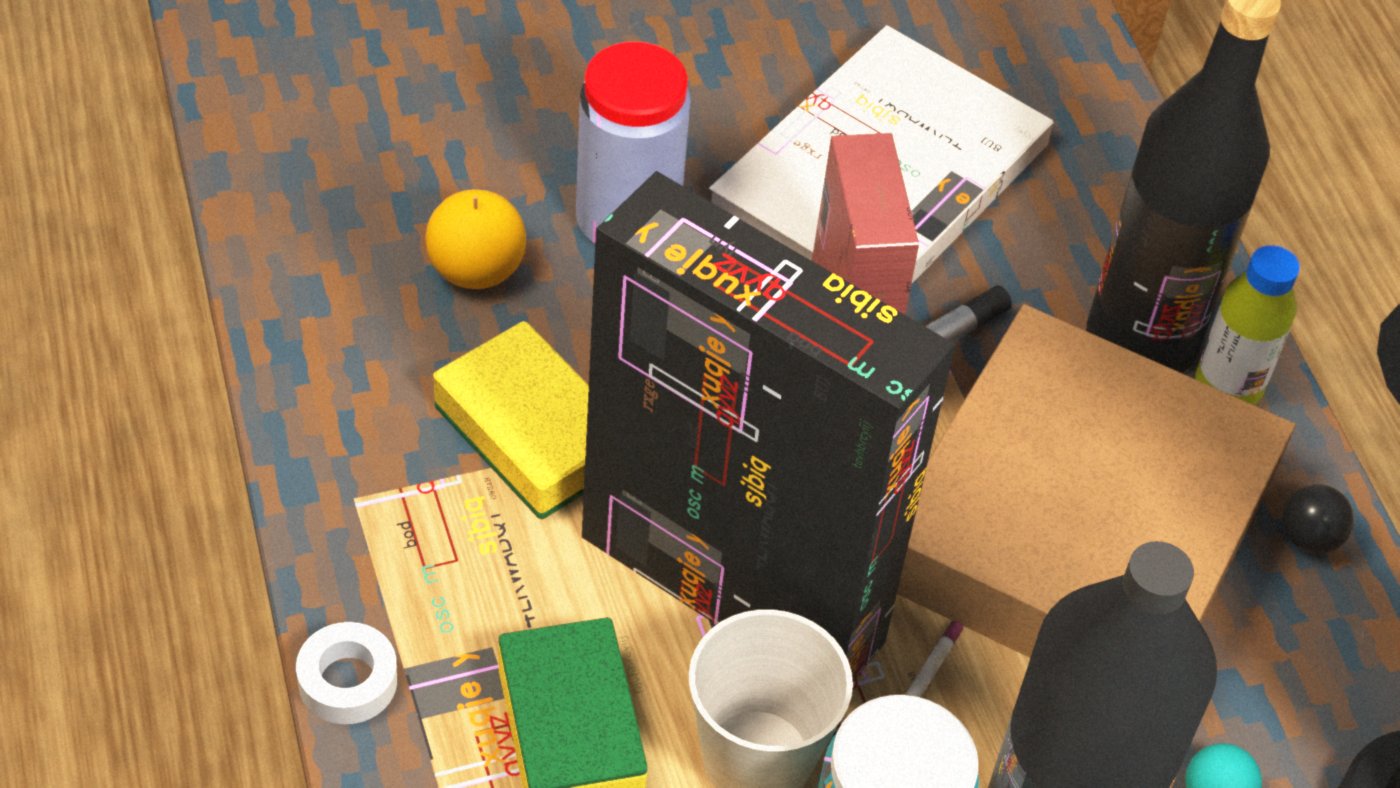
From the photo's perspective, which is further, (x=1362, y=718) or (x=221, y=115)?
(x=221, y=115)

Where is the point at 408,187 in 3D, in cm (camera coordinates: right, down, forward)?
(-19.8, -14.0, 165.0)

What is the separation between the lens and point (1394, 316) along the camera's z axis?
3.716 ft

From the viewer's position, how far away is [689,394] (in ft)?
4.286

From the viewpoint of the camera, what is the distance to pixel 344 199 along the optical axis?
1.640 meters

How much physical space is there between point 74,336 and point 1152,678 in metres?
1.490

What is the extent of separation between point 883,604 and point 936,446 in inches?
5.09

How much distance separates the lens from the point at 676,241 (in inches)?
49.46

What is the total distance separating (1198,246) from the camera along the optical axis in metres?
1.485

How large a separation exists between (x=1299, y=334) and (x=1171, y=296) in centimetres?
100.1

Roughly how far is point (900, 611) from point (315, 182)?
503 millimetres

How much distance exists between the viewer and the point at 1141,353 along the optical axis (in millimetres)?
1570

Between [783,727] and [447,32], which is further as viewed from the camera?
[447,32]

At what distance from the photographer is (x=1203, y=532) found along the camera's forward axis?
4.765ft

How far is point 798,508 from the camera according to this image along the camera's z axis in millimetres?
1313

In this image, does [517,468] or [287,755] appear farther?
[287,755]

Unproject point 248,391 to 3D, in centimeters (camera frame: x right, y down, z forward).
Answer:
(-28.5, -0.2, 153.6)
